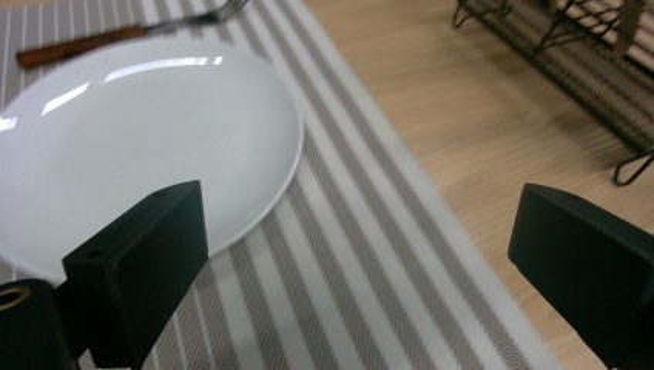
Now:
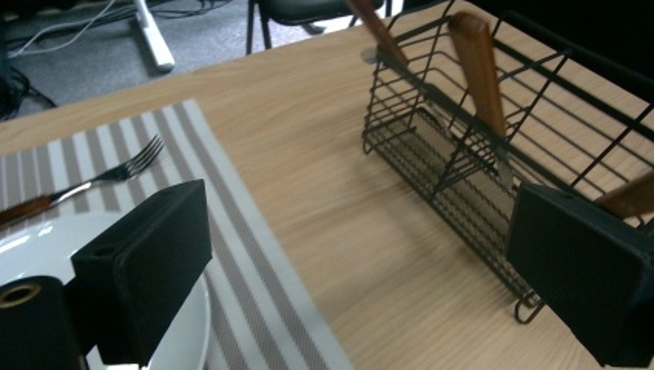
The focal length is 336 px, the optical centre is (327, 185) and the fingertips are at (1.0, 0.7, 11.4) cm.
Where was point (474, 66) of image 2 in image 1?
out of view
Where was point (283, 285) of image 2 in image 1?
[370, 123]
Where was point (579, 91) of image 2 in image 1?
out of view
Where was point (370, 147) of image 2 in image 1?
[465, 16]
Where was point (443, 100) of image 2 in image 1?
out of view
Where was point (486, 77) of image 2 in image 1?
out of view
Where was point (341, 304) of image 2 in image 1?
[430, 145]
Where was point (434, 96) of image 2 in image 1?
out of view
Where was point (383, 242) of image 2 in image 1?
[473, 102]
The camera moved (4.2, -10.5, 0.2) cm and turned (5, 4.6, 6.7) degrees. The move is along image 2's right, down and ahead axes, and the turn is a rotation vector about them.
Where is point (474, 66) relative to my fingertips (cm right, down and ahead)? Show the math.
In image 1: out of view, so can't triangulate
Depth by eye: about 14.7 cm
Right of the camera = (x - centre x) * depth / focal length = (474 - 327) * 14.7 / 336 = 6.4 cm
Down from the camera = (y - centre y) * depth / focal length = (66 - 185) * 14.7 / 336 = -5.2 cm
From the fingertips = (right, down, depth) - fingertips = (6.4, -5.2, 14.7) - (1.0, 0.7, 11.4) = (5.4, -5.9, 3.3) cm
Between the fingers? no
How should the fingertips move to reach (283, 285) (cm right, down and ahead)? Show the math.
In image 1: (370, 123)
Lens distortion: small
Without the rotation = (370, 123) rotated by (-5, -4.6, -6.7) degrees = (337, 150)
Parallax in y = 150 - 285 = -135 px
Pixels from centre = 150 - 185 = -35 px
Depth = (focal length * move down - pixels from centre * move ahead) / parallax = (336 * (-10.5) - (-35) * 0.2) / (-135) = (-3528 - (-7)) / (-135) = -3521 / (-135) = 26.1 cm
Right of the camera = (x - centre x) * depth / focal length = (283 - 327) * 26.1 / 336 = -3.4 cm
Down from the camera = (y - centre y) * depth / focal length = (285 - 185) * 26.1 / 336 = 7.8 cm
From the fingertips = (right, down, depth) - fingertips = (-3.4, 7.8, 26.1) - (1.0, 0.7, 11.4) = (-4.4, 7.1, 14.7) cm
Between the fingers? no
